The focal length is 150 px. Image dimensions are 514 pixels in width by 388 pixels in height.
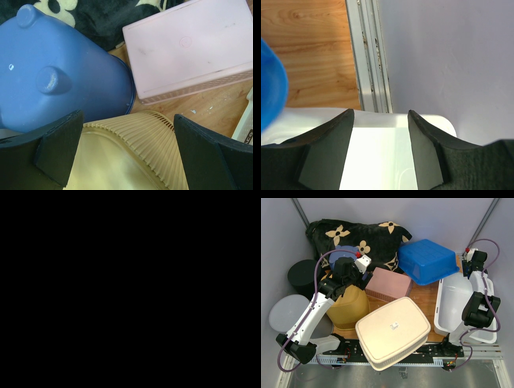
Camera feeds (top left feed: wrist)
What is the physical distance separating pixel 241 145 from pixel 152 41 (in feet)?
1.06

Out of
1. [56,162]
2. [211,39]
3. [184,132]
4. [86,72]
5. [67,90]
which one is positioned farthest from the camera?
[211,39]

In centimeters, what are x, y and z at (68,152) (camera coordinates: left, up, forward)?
(4.5, -4.2, 11.5)

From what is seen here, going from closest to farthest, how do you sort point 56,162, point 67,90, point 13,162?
point 13,162 → point 56,162 → point 67,90

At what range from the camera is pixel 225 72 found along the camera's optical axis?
12.12 inches

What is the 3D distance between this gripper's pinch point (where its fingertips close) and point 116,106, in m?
0.21

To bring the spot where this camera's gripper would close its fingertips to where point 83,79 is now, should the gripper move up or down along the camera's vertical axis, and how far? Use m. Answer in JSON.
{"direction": "up", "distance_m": 0.045}

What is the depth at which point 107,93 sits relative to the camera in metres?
0.30

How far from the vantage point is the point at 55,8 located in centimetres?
30.3

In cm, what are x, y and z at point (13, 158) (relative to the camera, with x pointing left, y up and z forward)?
(4.6, -2.5, 6.1)

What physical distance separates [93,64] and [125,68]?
186mm

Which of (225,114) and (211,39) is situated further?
(225,114)

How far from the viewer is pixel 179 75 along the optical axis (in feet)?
1.10

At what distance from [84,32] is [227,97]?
38.1 centimetres

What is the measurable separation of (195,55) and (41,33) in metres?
0.29

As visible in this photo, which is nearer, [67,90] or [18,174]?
[18,174]

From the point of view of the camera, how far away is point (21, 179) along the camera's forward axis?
2.66 inches

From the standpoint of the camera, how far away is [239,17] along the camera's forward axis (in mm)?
312

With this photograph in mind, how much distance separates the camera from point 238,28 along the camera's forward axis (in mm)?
310

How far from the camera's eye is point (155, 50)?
1.169ft

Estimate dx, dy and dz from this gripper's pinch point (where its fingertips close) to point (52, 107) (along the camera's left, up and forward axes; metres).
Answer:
(0.107, 0.003, 0.066)

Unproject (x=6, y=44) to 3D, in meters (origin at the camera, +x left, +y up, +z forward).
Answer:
(0.190, 0.080, 0.236)

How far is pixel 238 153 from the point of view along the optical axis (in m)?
0.06

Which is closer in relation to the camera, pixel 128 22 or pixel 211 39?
pixel 211 39

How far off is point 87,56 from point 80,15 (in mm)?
138

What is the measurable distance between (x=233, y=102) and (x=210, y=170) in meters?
0.36

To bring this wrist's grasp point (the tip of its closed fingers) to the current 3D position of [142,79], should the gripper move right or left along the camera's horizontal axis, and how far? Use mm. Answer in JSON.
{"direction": "right", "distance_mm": 32}
